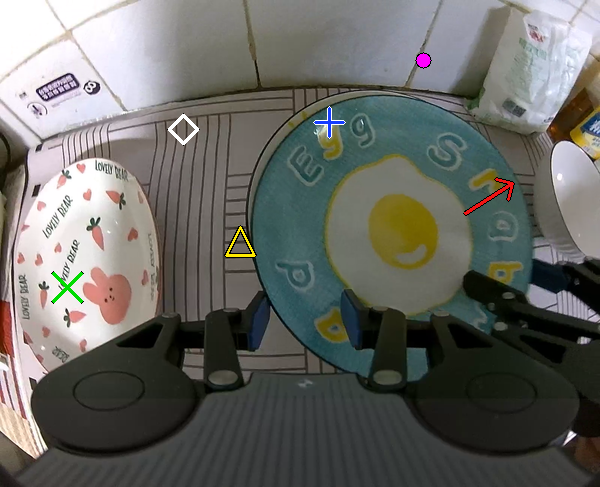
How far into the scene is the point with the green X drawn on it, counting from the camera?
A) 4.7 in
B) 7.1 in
B) 7.1 in
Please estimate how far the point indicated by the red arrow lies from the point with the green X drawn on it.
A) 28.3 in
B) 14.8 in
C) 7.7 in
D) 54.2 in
B) 14.8 in
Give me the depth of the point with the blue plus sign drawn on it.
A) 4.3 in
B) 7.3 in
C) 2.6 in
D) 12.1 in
B) 7.3 in
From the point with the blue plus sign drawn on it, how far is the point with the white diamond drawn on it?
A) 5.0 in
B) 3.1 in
A) 5.0 in
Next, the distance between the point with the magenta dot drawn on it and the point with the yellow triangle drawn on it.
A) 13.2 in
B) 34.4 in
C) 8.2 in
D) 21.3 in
C) 8.2 in
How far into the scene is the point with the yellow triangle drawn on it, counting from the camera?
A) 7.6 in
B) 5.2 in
A) 7.6 in
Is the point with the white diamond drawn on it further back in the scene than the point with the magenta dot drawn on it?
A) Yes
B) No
A) Yes
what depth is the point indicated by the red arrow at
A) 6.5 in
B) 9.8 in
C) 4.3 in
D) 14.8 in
A) 6.5 in
